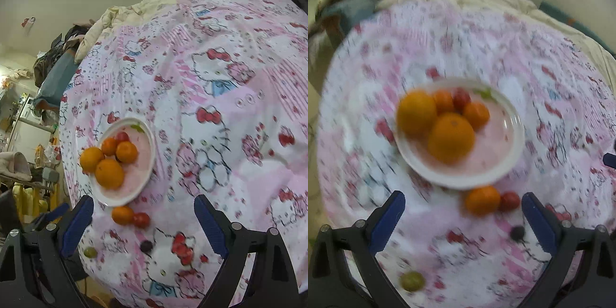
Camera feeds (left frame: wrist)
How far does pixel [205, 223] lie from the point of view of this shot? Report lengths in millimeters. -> 87 mm
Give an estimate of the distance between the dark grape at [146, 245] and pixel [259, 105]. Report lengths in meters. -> 0.300 m
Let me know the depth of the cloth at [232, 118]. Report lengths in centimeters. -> 19.8 cm
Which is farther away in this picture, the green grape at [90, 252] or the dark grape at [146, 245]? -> the green grape
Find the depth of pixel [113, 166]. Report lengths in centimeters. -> 28.1 cm
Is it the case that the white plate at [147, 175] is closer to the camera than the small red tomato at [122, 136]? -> yes
